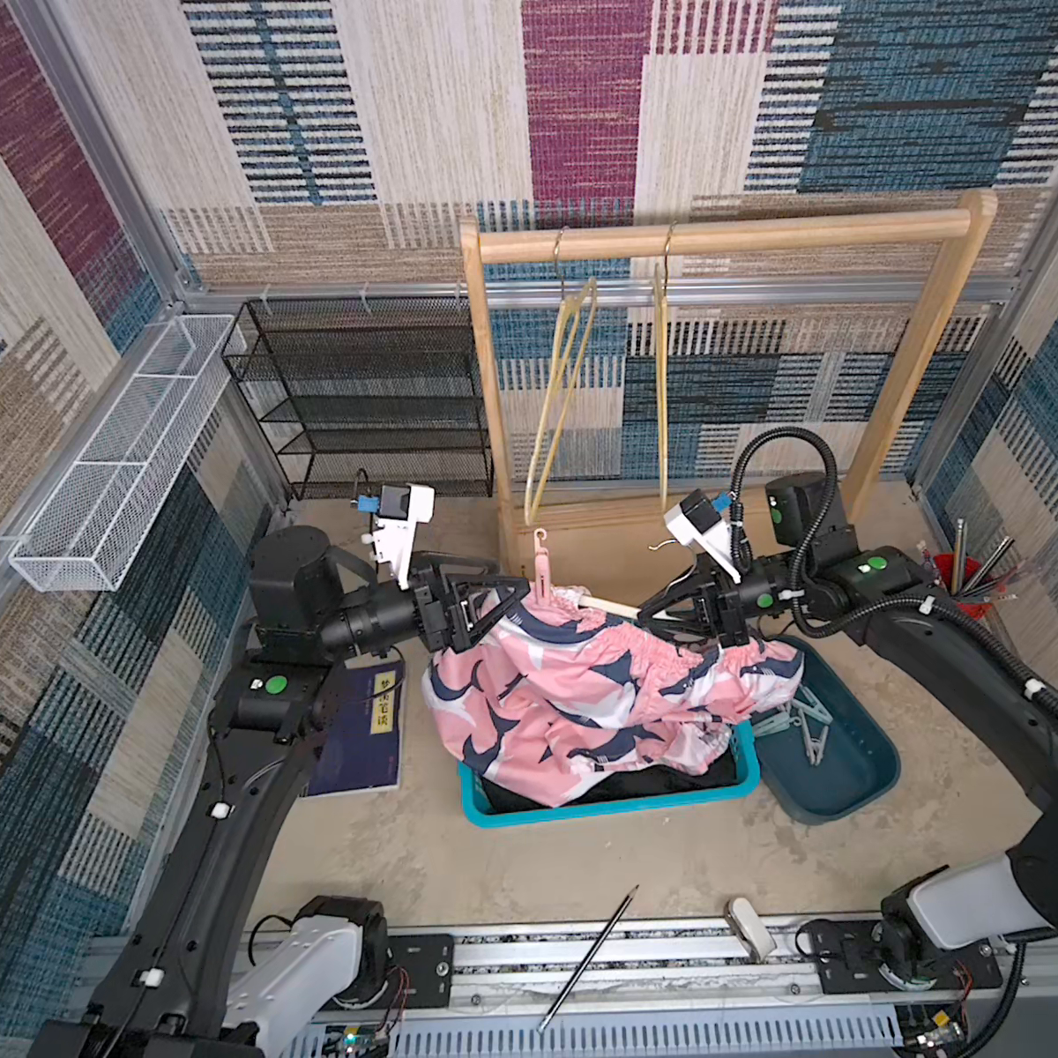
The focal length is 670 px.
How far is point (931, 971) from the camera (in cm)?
69.2
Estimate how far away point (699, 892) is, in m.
0.805
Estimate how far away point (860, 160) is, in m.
0.841
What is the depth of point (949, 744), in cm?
92.1
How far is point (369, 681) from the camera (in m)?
0.964
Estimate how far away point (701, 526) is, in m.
0.639
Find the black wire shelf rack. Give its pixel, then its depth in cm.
(357, 398), 111.6 cm
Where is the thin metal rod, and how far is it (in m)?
(621, 912), 0.789 m
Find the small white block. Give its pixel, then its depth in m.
(745, 926), 0.753 m
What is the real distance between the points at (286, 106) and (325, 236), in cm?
15.3
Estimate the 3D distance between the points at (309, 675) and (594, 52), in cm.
72.1
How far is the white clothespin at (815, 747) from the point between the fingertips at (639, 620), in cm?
37.8
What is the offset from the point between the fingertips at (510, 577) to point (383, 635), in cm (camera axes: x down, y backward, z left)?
4.7, 6.6, 10.3
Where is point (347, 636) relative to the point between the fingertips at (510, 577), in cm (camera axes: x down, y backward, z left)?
4.6, 8.1, 13.0
